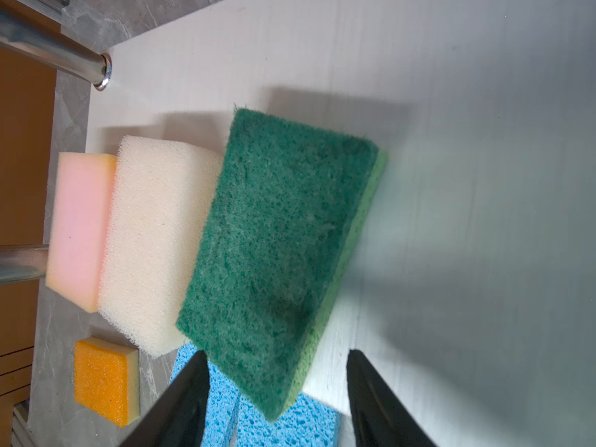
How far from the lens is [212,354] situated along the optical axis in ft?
0.419

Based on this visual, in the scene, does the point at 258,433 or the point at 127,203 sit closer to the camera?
the point at 127,203

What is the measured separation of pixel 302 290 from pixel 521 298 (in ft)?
0.243

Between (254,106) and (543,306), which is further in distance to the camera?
(254,106)

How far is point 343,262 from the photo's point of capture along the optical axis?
0.111m

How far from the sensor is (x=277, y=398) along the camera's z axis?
0.112 meters

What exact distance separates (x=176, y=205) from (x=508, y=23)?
153mm

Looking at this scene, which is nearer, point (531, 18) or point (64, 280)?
point (531, 18)

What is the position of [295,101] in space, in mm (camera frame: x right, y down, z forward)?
(-2, -58, 131)

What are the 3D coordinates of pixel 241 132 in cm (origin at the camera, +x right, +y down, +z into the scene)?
(-2.7, -4.1, 12.0)

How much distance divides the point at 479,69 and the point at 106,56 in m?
0.276

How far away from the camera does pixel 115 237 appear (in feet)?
0.511

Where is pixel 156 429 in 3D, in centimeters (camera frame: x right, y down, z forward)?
(-3.4, 4.6, 6.0)

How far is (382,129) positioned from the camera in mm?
112

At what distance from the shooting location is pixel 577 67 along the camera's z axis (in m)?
0.087

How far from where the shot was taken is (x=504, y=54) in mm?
95

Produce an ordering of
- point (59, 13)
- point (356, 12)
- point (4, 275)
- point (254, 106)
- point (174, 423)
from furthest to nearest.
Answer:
point (59, 13) > point (4, 275) > point (254, 106) > point (356, 12) > point (174, 423)

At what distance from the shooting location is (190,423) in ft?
0.252

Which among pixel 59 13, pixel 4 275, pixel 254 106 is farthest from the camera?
pixel 59 13

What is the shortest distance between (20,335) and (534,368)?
0.736 meters

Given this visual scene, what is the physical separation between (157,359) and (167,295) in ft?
0.629

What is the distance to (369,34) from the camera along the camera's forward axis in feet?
0.376

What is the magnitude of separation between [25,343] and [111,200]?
0.569 metres
